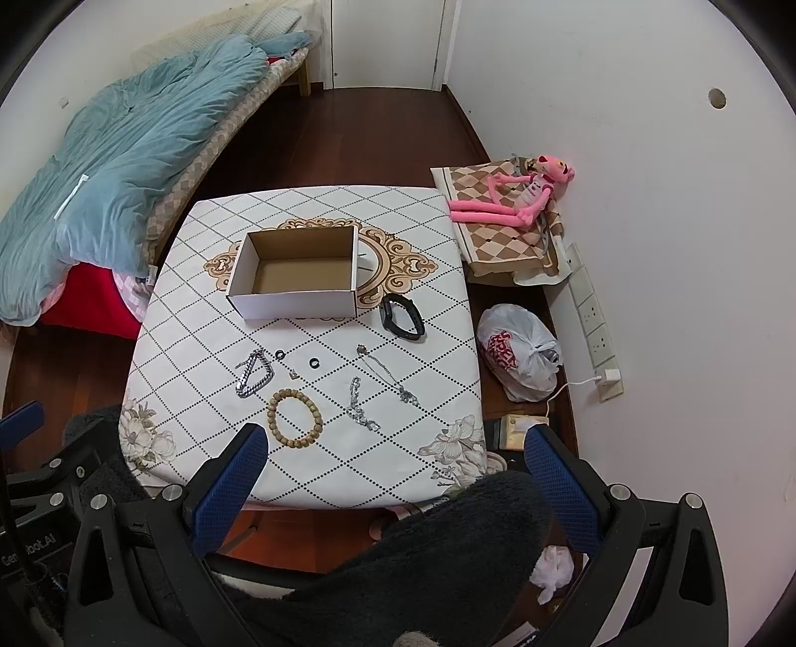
Of the black smartwatch or the pink plush toy, which one would someone be wrong to call the one on the left in this photo?

the pink plush toy

Hit the pink plush toy sideways toward the nearest side edge of the frame. Which way is that, left or right?

right

Which statement about distance from the camera is true: the black smartwatch is nearer or the pink plush toy is nearer?

the black smartwatch is nearer

Someone mistakenly called the bigger of these two the smaller one. Which did they call smaller, the cardboard box @ (286, 272) or the black smartwatch?

the cardboard box

In a depth map from this camera where larger values mean farther, would the black smartwatch have a smaller value than the pink plush toy?

yes

Reading the photo row by row from the top, which of the pink plush toy or the black smartwatch would you reach first?

the pink plush toy

